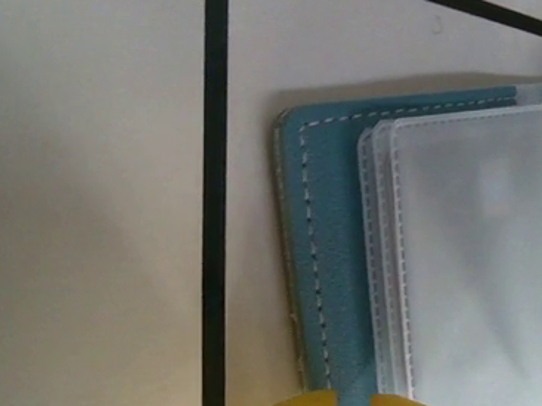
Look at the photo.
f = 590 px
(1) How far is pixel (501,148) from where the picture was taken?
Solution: roughly 4.2 in
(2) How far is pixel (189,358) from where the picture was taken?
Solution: roughly 3.4 in
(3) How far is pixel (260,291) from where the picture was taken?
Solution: roughly 3.7 in
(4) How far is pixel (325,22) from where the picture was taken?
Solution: roughly 3.9 in
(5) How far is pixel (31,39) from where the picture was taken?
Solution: roughly 2.9 in
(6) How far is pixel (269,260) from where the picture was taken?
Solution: roughly 3.7 in
